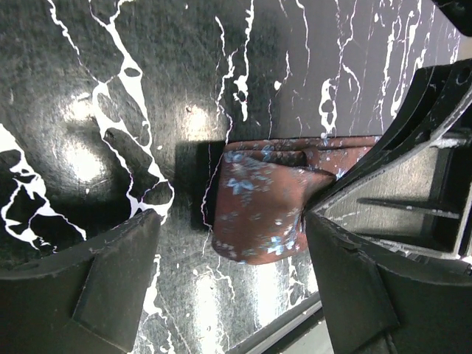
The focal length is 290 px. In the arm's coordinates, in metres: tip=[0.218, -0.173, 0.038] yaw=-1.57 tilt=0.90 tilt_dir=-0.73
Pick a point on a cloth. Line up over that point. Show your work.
Cloth: pixel (269, 178)
Where the gripper would land: (223, 212)
Gap right in the picture: about 0.016 m
Gap up in the picture: about 0.020 m
Picture right, in the arm's axes = (cos(yaw), sin(yaw)) = (cos(-1.57), sin(-1.57)) = (0.001, -1.000)
Picture up, in the arm's axes = (-sin(yaw), cos(yaw)) = (1.000, 0.001)
Move = gap right * picture right + gap up * picture up = 0.016 * (0.001, -1.000) + 0.020 * (1.000, 0.001) = (0.020, -0.016) m
Target = tip + move = (0.218, -0.173) + (0.020, -0.016) = (0.238, -0.189) m
Distance to move = sqrt(0.020^2 + (-0.016)^2) = 0.026 m
Lined up already (within 0.02 m)? 0.026 >= 0.02, so no
